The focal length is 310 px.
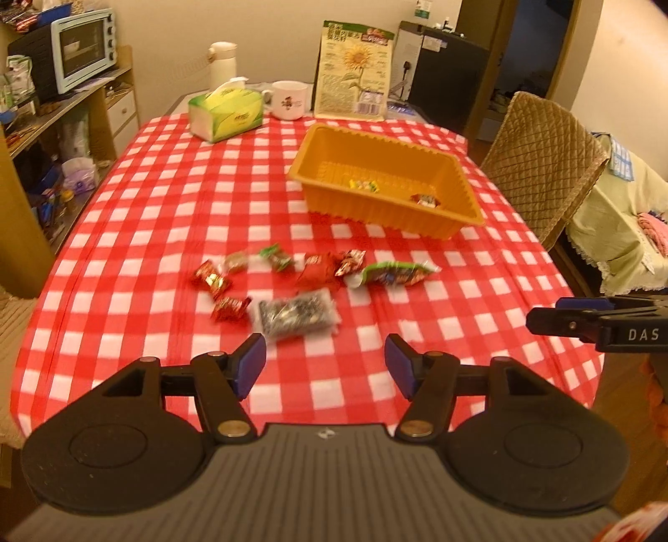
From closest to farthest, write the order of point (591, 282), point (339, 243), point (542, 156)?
1. point (339, 243)
2. point (542, 156)
3. point (591, 282)

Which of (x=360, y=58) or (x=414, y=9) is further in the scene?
(x=414, y=9)

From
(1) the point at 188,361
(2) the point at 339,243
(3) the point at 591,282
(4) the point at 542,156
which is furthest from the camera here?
(3) the point at 591,282

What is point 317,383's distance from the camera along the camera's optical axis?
275 mm

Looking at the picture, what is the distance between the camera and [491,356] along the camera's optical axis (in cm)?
31.5

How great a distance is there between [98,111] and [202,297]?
1.135 m

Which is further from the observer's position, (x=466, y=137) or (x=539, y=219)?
(x=466, y=137)

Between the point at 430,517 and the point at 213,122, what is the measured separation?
632 mm

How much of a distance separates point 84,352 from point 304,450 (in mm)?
323

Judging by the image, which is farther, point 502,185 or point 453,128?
point 453,128

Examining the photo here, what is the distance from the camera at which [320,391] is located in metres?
0.270

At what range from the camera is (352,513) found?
38 millimetres

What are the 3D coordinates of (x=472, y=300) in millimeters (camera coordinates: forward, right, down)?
(369, 189, 47)

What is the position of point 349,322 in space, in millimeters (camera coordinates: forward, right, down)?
(326, 24, 63)

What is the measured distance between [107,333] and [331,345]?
0.798ft

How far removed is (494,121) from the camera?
2.790 m

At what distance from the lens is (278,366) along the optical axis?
11.13 inches

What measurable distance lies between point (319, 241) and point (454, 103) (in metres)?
1.064

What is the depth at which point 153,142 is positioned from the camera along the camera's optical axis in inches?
21.96

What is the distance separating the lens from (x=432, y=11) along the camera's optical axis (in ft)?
3.151

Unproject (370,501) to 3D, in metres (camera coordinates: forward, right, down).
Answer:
(0.040, 0.007, 0.040)

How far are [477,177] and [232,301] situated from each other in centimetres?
58.3

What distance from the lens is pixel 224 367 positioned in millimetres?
98
